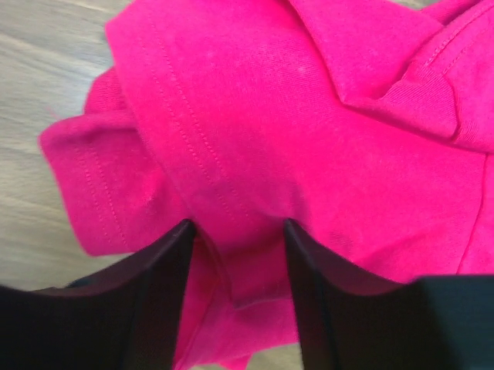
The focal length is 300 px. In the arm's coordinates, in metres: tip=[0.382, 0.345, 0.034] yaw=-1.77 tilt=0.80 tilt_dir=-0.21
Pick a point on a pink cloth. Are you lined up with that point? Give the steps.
Pink cloth: at (338, 116)
Where the gripper would land, going straight down: (236, 226)
Error right in the image ≈ 0.043 m
Error up in the image ≈ 0.049 m
Image right, in the arm's axes = (cos(yaw), sin(yaw)) = (cos(-1.77), sin(-1.77)) = (-0.198, -0.980)
Image up, in the arm's axes = (-sin(yaw), cos(yaw)) = (0.980, -0.198)
Move = error right × image right + error up × image up = 0.043 × (-0.198, -0.980) + 0.049 × (0.980, -0.198) = (0.040, -0.052) m
Goal = tip + move = (0.382, 0.345) + (0.040, -0.052) = (0.422, 0.293) m
Length of the move = √(0.040² + (-0.052)²) = 0.066 m
Lined up (within 0.02 m)? 0.066 ≥ 0.02, so no
